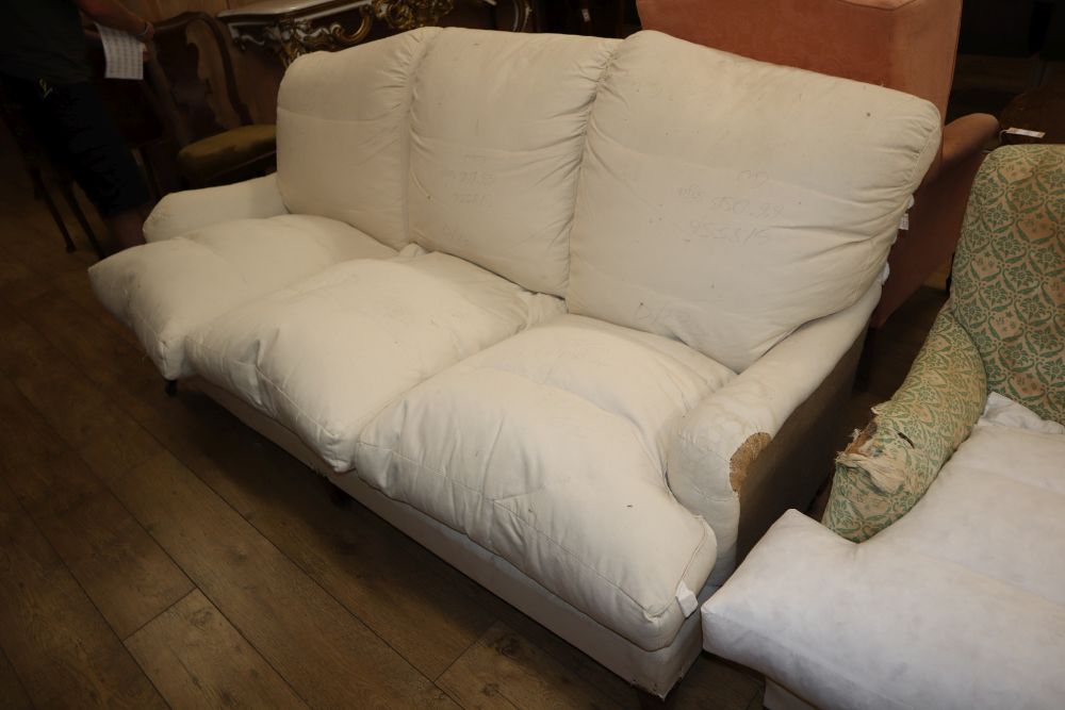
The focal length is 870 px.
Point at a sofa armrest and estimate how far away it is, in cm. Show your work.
Position in the image: (754, 420)
Endpoints: (688, 508), (875, 284)
Span in pixels = √((875 - 688)² + (508 - 284)²) = 292 px
Physical span ≈ 46.1 cm
Depth = focal length · physical span / span in pixels = 870 · 46.1 / 292 = 137.4 cm
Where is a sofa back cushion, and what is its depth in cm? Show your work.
Position in the image: (736, 195)
Endpoints: (573, 236), (937, 144)
Span in pixels = √((937 - 573)² + (236 - 144)²) = 375 px
Physical span ≈ 67.1 cm
Depth = focal length · physical span / span in pixels = 870 · 67.1 / 375 = 155.7 cm
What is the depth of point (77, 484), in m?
2.276
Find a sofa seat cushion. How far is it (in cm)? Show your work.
Position in the image: (560, 465)
Endpoints: (420, 385), (714, 555)
Span in pixels = √((714 - 420)² + (555 - 385)²) = 340 px
Physical span ≈ 56.7 cm
Depth = focal length · physical span / span in pixels = 870 · 56.7 / 340 = 145.1 cm
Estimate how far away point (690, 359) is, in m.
1.614
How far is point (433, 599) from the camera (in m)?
1.813
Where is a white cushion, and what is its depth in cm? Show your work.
Position in the image: (358, 341)
Endpoints: (208, 379), (556, 299)
Span in pixels = √((556 - 208)² + (379 - 299)²) = 357 px
Physical span ≈ 75.0 cm
Depth = focal length · physical span / span in pixels = 870 · 75.0 / 357 = 182.8 cm
